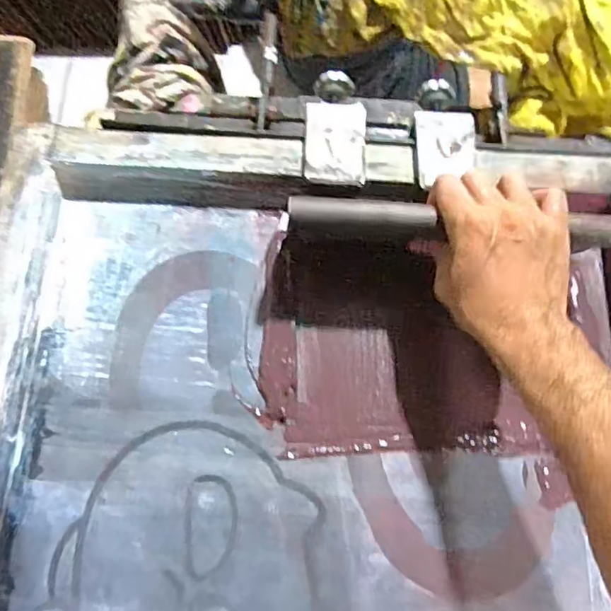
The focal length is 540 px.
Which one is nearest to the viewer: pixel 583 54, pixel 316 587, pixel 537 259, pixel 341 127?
pixel 537 259

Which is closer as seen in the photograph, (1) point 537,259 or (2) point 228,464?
(1) point 537,259

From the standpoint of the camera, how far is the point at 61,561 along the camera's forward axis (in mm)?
417

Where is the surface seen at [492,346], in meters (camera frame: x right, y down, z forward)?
(0.121, 0.027, 0.352)

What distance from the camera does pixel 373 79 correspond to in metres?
1.271

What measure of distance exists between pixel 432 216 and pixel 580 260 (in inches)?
7.73

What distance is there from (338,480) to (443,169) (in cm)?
27.7

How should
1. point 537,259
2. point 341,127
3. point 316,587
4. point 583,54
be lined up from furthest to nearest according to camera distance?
point 583,54, point 341,127, point 316,587, point 537,259

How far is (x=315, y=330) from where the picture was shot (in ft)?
1.545

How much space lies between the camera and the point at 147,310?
1.557ft

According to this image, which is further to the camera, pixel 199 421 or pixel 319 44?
pixel 319 44

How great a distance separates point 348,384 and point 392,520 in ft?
0.369

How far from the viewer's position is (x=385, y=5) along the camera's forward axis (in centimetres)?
53.6

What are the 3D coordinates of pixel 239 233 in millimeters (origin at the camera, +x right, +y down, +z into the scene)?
(-60, -66, 498)

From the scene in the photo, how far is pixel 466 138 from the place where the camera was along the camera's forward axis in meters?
0.482

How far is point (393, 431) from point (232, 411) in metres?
0.134

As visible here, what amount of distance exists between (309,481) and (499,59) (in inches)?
16.56

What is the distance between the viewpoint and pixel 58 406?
45.1cm

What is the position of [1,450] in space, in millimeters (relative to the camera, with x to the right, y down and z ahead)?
(-233, 111, 418)

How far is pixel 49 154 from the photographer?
0.476 metres

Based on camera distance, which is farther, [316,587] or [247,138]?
[247,138]

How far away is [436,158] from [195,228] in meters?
0.224

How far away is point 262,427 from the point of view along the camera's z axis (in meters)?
0.449
